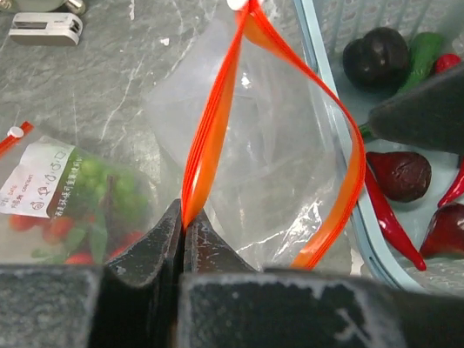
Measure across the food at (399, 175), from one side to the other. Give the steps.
Real span ≈ 4.7 cm
Edges: (399, 151), (399, 201)
Apparent span = 201 − 151 = 50 px
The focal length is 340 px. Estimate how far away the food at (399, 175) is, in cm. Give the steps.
Distance from the camera = focal length × real span / apparent span = 340 × 4.7 / 50 = 32.0 cm
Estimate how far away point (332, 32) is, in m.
0.351
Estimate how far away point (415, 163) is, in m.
0.314
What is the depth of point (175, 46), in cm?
45.2
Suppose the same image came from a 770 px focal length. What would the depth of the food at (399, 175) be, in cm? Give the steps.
Distance from the camera = focal length × real span / apparent span = 770 × 4.7 / 50 = 72.4 cm
